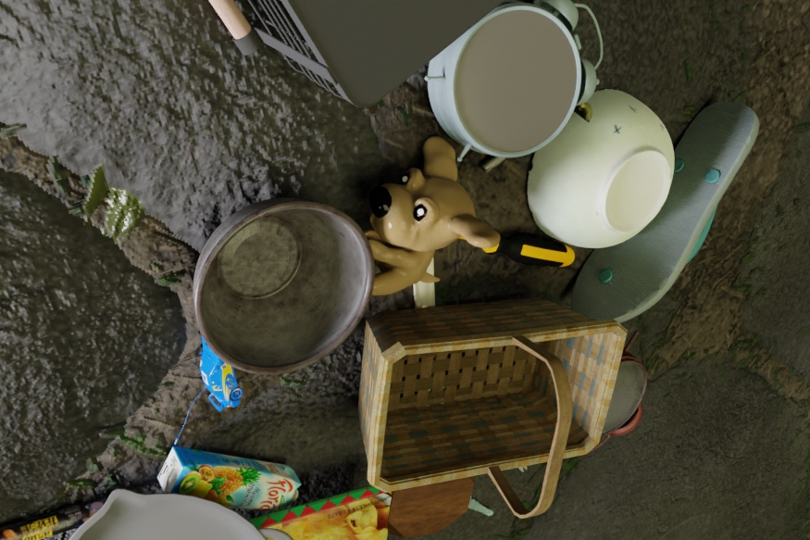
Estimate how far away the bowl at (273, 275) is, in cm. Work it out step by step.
Opposite edges: (193, 286), (372, 286)
Real size across the view ~ 14.1 cm
Size in pixels = 372 - 193 = 179 px
Focal length ~ 850 px
Depth = focal length * real size / size in pixels = 850 * 14.1 / 179 = 67.0 cm
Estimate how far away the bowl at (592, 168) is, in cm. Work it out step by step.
Opposite edges: (542, 232), (658, 116)
Real size across the view ~ 15.5 cm
Size in pixels = sqrt((658 - 542)**2 + (232 - 116)**2) = 164 px
Depth = focal length * real size / size in pixels = 850 * 15.5 / 164 = 80.3 cm
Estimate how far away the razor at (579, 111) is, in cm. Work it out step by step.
Opposite edges: (480, 165), (592, 109)
Real size across the view ~ 11.1 cm
Size in pixels = sqrt((592 - 480)**2 + (165 - 109)**2) = 125 px
Depth = focal length * real size / size in pixels = 850 * 11.1 / 125 = 75.5 cm
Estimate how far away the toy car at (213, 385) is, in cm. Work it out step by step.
Opposite edges: (203, 339), (173, 445)
Real size across the view ~ 9.1 cm
Size in pixels = sqrt((203 - 173)**2 + (445 - 339)**2) = 110 px
Depth = focal length * real size / size in pixels = 850 * 9.1 / 110 = 70.3 cm
